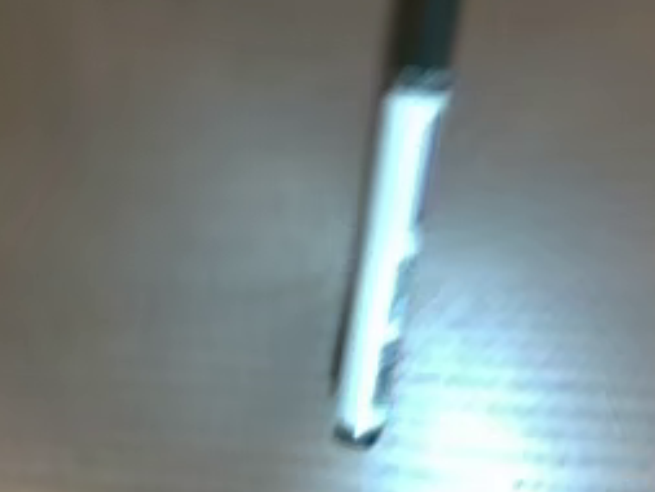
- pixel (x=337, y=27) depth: 20.7 centimetres
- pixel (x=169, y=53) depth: 21.2 centimetres
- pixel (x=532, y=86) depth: 21.1 centimetres
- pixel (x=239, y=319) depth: 23.8 centimetres
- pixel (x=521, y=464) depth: 25.0 centimetres
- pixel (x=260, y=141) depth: 21.9 centimetres
